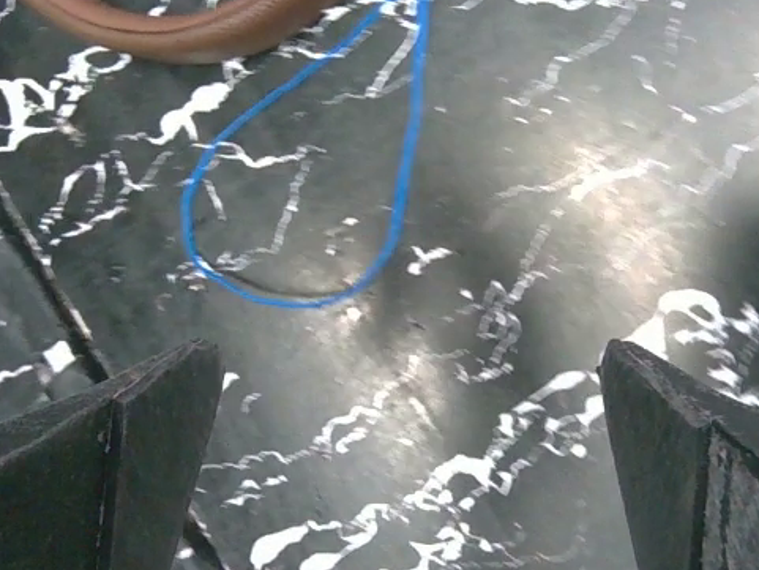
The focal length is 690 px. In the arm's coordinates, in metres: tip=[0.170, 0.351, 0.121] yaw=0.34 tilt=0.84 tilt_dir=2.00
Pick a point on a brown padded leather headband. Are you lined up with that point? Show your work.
Brown padded leather headband: at (253, 21)
Going straight down, the gripper lands at: (446, 309)
Offset right in the picture ≈ -0.059 m
Offset up in the picture ≈ 0.096 m
Picture right, in the arm's axes = (cos(yaw), sin(yaw)) = (cos(0.34), sin(0.34)) = (0.943, 0.333)
Picture up, in the arm's axes = (-sin(yaw), cos(yaw)) = (-0.333, 0.943)
Move = offset right × picture right + offset up × picture up = -0.059 × (0.943, 0.333) + 0.096 × (-0.333, 0.943) = (-0.088, 0.071) m
Target = tip + move = (0.170, 0.351) + (-0.088, 0.071) = (0.082, 0.422) m
Length of the move = √((-0.088)² + 0.071²) = 0.113 m
Lined up (within 0.02 m)? 0.113 ≥ 0.02, so no
